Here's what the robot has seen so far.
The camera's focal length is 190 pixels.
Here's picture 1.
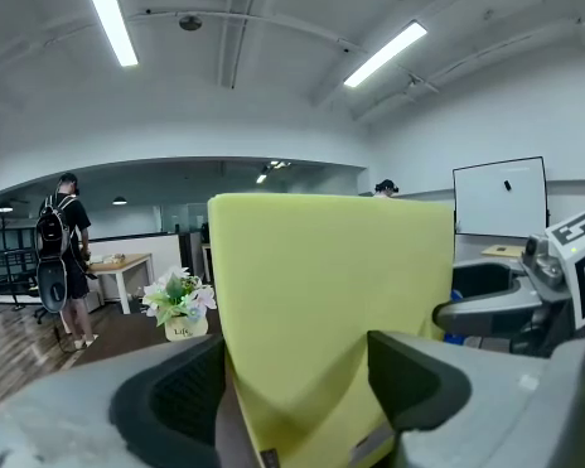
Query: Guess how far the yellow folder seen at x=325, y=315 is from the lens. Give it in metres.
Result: 0.10
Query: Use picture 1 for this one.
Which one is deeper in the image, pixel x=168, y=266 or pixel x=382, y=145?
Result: pixel x=382, y=145
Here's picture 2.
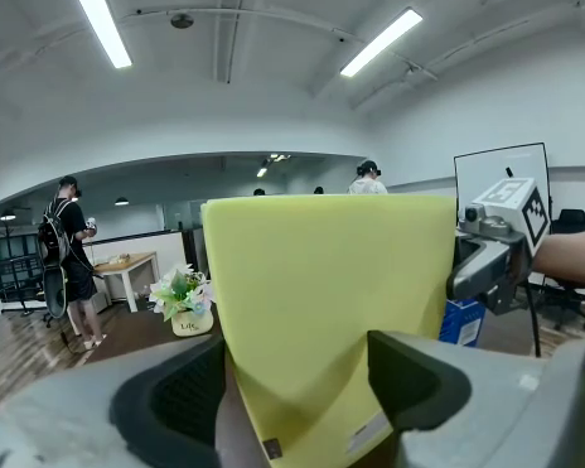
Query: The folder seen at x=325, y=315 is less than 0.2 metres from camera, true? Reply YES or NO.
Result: YES.
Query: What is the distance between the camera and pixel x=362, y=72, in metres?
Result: 2.37
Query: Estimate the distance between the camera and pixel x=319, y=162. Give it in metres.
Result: 5.35
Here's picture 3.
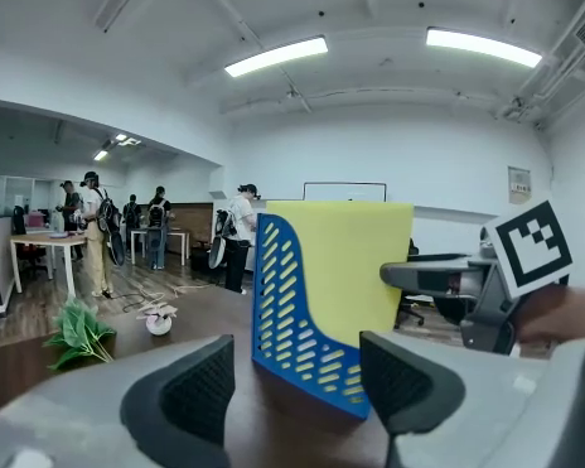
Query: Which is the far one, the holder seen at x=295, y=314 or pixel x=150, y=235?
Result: pixel x=150, y=235
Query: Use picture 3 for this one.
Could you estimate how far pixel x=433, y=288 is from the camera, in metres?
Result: 0.16
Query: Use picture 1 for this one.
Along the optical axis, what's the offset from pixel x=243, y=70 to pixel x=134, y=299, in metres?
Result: -0.51
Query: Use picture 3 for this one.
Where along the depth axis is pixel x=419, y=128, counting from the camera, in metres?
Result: 2.25
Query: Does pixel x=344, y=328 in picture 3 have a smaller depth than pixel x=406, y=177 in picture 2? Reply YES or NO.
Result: YES.
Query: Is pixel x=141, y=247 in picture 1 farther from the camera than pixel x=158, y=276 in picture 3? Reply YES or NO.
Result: NO.
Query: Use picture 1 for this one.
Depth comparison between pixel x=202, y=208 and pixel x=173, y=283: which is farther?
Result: pixel x=202, y=208
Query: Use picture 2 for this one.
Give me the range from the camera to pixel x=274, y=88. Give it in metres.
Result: 2.79
